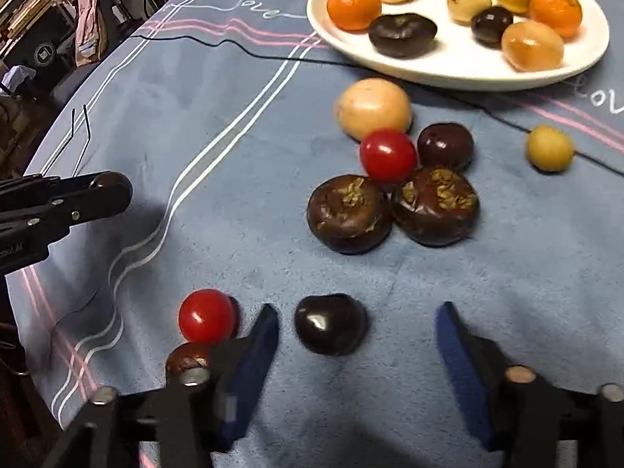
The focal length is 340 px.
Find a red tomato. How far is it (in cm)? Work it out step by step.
Pixel: (386, 151)
Edges: (359, 156), (416, 156)
Span in pixels = 416 - 359 = 57 px
Physical span ≈ 3.0 cm
Depth = focal length * physical span / span in pixels = 340 * 3.0 / 57 = 17.9 cm
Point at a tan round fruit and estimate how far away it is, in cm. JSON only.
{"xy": [371, 104], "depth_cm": 18.5}
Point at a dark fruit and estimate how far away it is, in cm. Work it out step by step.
Pixel: (346, 211)
Edges: (326, 181), (371, 249)
Span in pixels = sqrt((371 - 326)^2 + (249 - 181)^2) = 82 px
Physical span ≈ 4.2 cm
Depth = focal length * physical span / span in pixels = 340 * 4.2 / 82 = 17.4 cm
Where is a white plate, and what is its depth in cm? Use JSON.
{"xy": [462, 65], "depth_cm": 21.5}
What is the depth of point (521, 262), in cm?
15.2
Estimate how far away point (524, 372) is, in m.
0.07
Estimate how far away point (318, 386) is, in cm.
14.5
